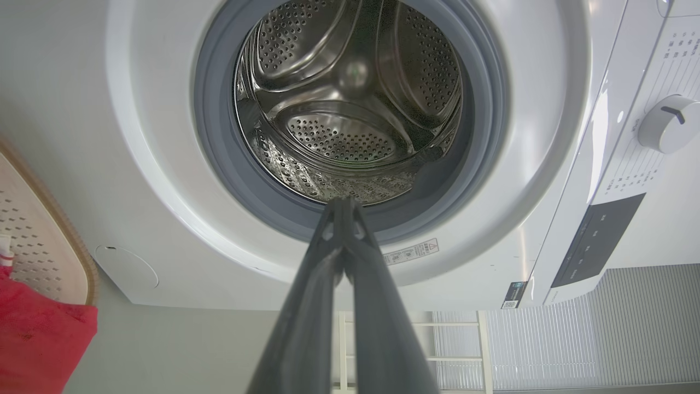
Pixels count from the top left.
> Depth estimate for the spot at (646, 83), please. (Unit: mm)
243mm.
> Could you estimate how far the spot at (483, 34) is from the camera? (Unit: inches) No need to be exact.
10in.
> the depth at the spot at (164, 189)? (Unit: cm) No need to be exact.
36cm.
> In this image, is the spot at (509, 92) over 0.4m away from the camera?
No.
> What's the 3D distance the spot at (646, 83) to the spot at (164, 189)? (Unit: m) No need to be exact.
0.55m.
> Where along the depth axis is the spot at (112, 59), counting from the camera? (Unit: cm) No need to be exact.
27cm.
